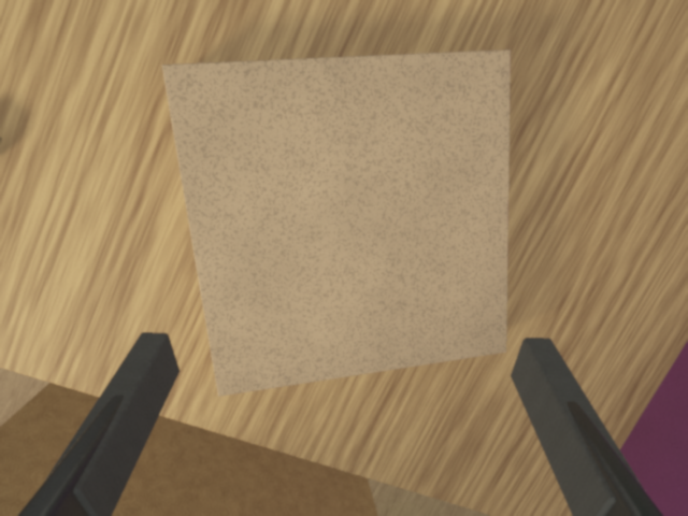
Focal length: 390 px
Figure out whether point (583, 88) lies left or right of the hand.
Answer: right
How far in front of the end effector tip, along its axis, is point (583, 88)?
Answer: about 0.265m
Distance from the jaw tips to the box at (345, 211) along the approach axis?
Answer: about 0.172m
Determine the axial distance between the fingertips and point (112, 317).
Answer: about 0.148m
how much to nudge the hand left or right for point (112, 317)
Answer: 0.177m to the left
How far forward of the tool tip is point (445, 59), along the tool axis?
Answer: about 0.217m
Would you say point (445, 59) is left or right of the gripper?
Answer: right
